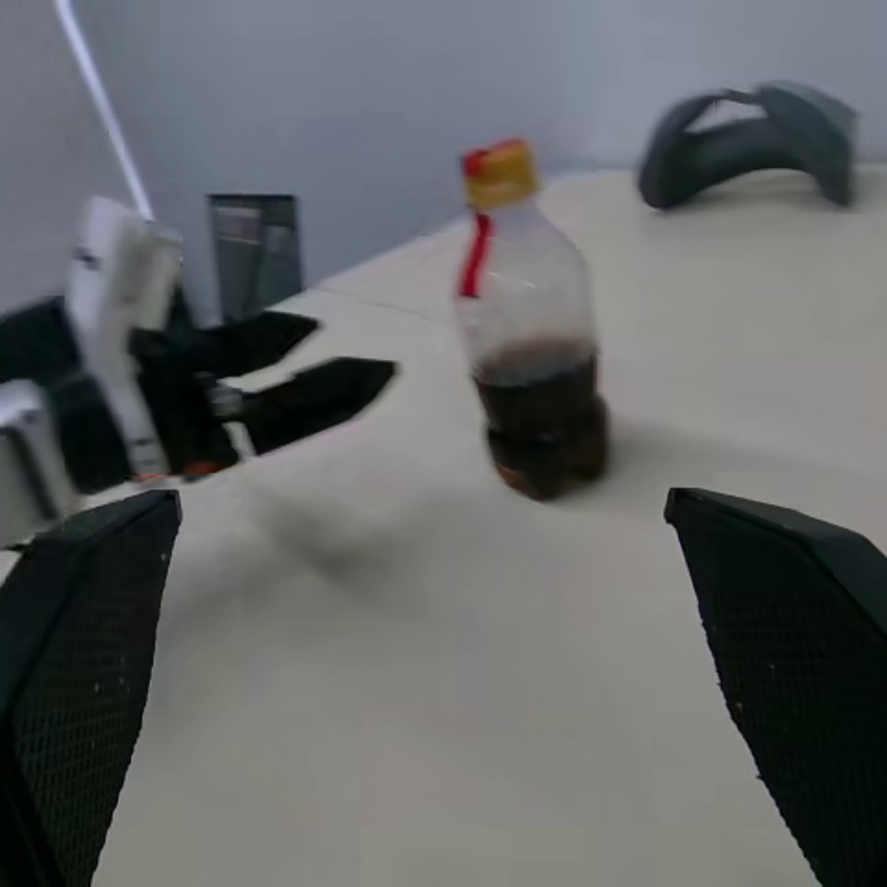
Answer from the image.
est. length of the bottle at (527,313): 158 millimeters
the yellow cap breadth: 27 millimeters
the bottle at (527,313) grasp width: 56 millimeters
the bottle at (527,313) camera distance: 307 millimeters
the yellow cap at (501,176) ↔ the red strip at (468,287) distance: 47 millimeters
